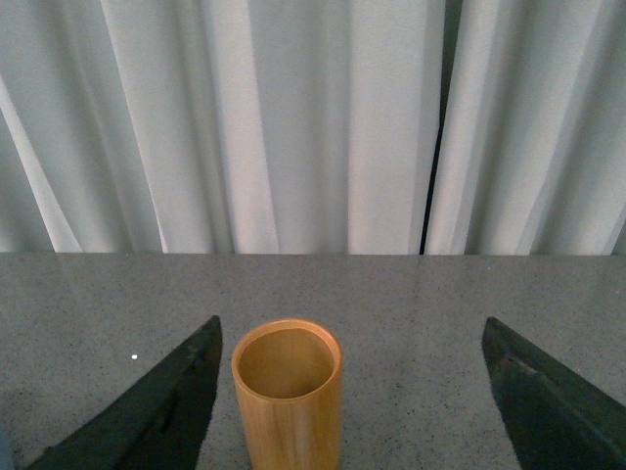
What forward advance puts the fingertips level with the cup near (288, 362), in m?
0.154 meters

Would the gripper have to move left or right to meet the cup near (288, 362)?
left

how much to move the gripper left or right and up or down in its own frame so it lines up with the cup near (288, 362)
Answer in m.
0.030 meters left, then 0.182 meters down

